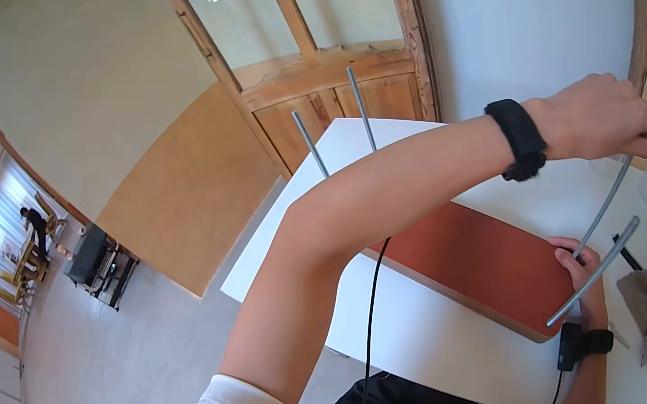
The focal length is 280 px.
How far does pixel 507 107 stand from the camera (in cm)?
16.9

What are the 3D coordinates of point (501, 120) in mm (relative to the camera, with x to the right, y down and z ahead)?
(126, -64, 170)

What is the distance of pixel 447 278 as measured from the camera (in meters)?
0.380

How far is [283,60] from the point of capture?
1.336 m

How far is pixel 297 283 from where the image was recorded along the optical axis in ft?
0.639

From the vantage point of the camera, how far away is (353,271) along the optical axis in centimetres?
45.8

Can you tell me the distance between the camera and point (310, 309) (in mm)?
190

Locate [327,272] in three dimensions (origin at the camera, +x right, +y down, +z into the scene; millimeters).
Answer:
(3, 53, 211)

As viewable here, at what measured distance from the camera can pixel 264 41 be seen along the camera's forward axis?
1250 mm

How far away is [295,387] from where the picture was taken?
0.562 ft

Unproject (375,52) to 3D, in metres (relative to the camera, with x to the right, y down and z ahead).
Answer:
(0.181, -0.559, 0.930)

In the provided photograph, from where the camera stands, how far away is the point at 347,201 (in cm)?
21.3

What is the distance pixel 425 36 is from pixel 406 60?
13.6 cm

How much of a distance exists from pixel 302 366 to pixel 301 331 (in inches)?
1.12
